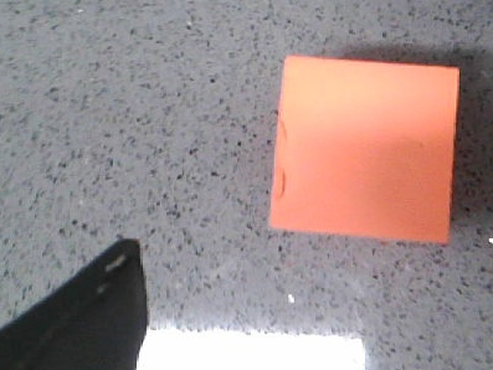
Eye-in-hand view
How should I move, left or right, to get my gripper in line with the orange cube?
right

In the approach direction, what's the distance between the fingertips and the orange cube? No need to be exact.
around 4 in

